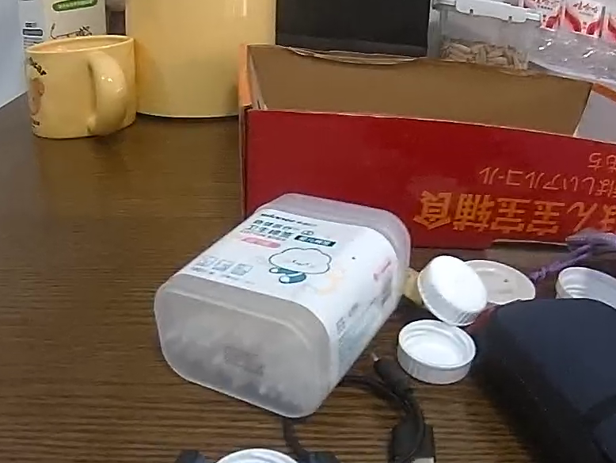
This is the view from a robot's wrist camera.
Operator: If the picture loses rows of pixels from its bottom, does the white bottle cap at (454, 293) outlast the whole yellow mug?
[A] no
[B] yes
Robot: [A]
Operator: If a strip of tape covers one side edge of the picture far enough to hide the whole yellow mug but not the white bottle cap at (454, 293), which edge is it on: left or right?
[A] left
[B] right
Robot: [A]
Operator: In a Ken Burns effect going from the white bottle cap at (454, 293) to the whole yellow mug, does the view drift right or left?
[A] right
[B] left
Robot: [B]
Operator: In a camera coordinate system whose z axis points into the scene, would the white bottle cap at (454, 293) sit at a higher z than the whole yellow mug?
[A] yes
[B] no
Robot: [B]
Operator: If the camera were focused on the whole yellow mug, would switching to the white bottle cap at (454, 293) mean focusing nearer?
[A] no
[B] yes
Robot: [B]
